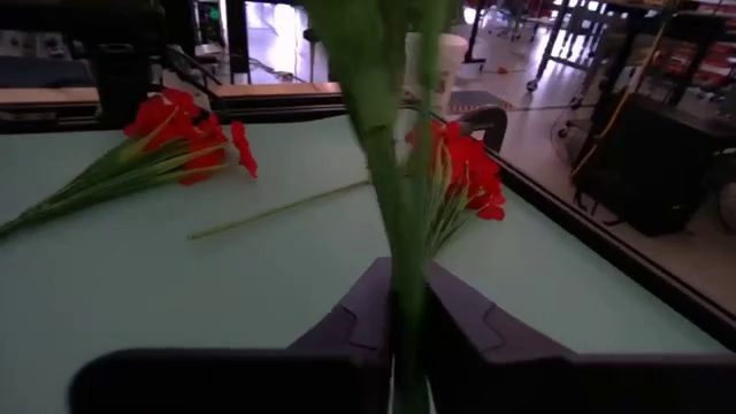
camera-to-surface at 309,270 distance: 26.8 cm
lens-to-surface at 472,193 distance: 36.1 cm
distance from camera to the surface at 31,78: 104.3 cm
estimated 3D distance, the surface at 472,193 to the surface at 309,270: 17.9 cm
